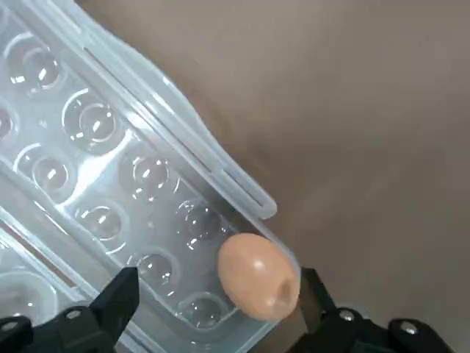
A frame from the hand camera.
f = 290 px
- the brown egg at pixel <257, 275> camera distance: 0.154 metres
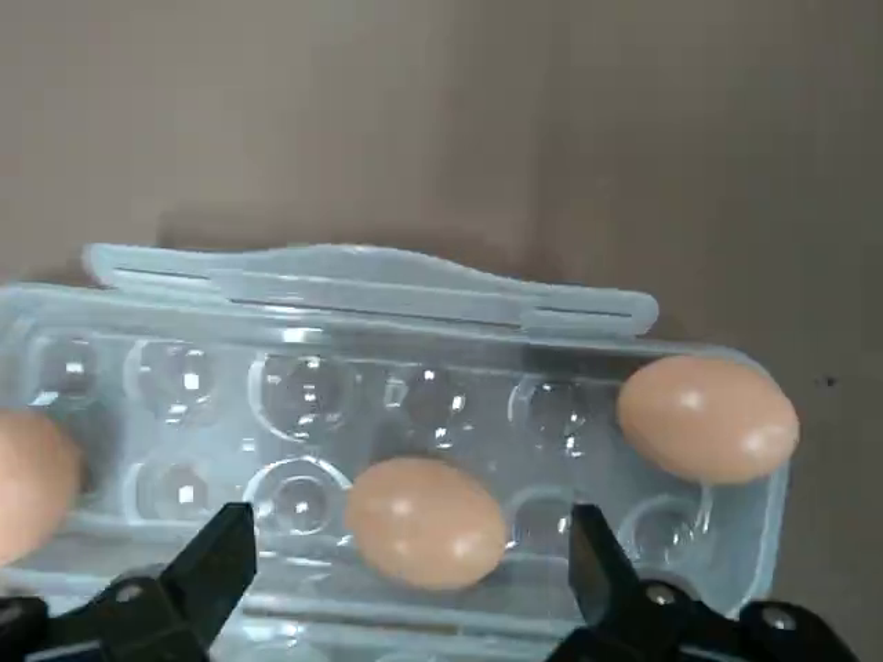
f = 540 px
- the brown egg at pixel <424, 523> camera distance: 0.176 metres
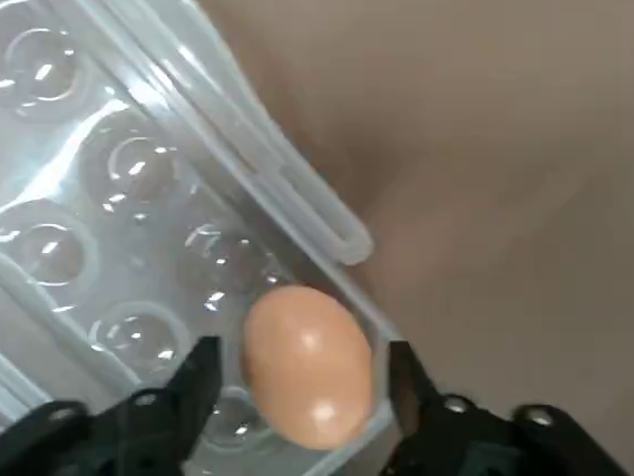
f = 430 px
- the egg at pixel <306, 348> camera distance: 0.127 metres
